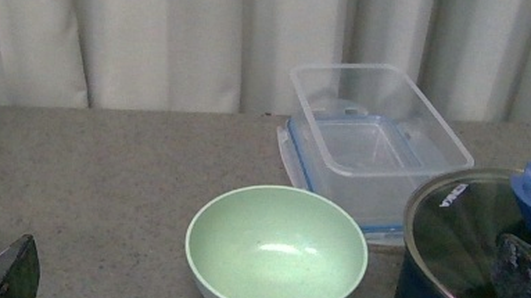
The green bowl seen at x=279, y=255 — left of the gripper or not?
no
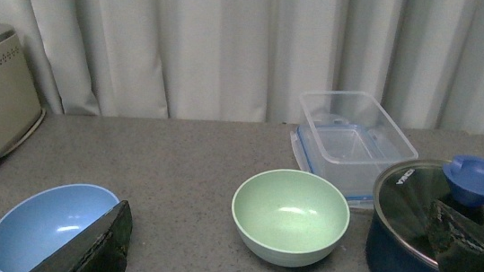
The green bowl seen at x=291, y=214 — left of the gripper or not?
no
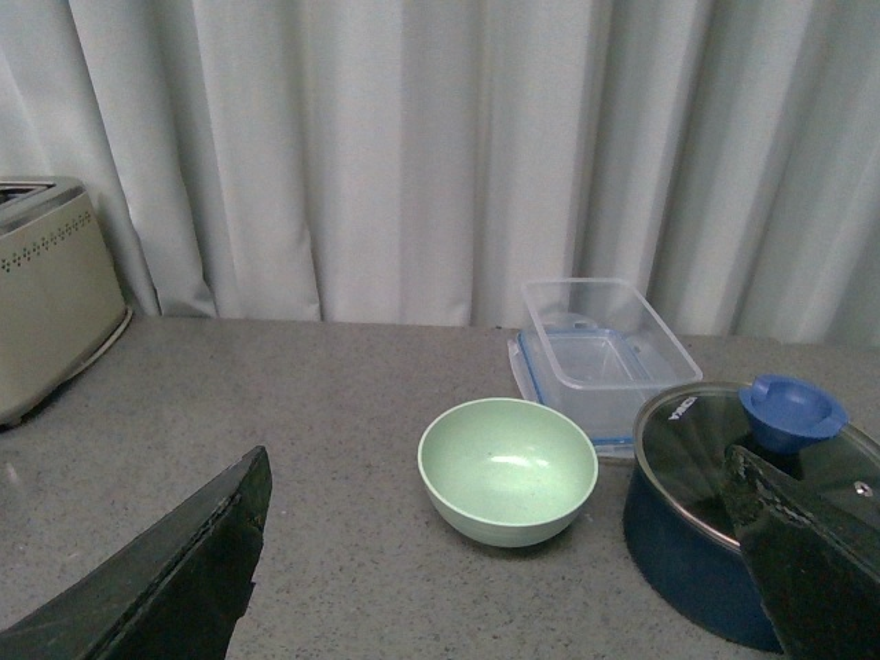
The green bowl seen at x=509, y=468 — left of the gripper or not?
no
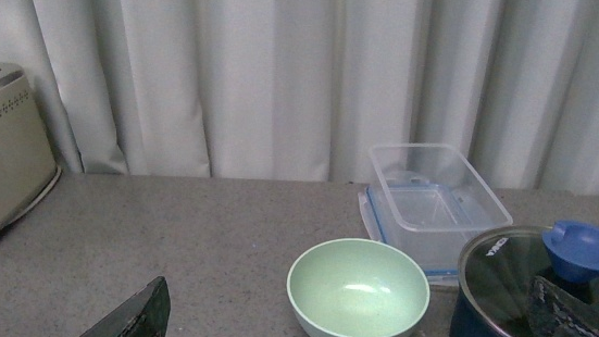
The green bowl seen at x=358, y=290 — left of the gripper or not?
no
